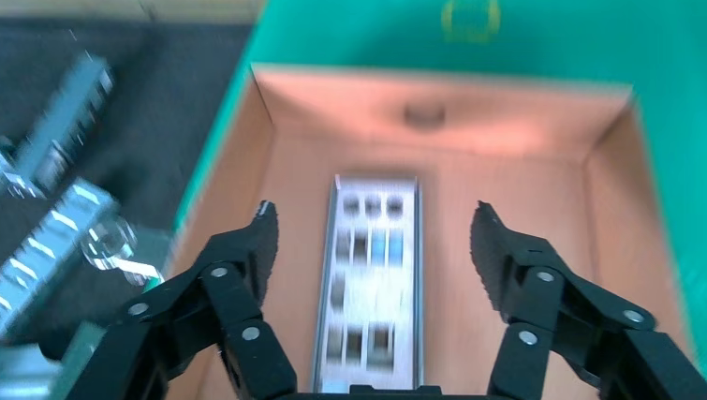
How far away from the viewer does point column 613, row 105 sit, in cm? Somewhere near 22.1 cm.
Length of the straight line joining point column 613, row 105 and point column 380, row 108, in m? The distance is about 0.130 m.
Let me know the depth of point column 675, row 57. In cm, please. 25.6 cm, roughly.
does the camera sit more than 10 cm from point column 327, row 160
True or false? True
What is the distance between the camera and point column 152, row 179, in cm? Roughly 32.7 cm from the viewpoint.
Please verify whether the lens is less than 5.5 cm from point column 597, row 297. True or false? False
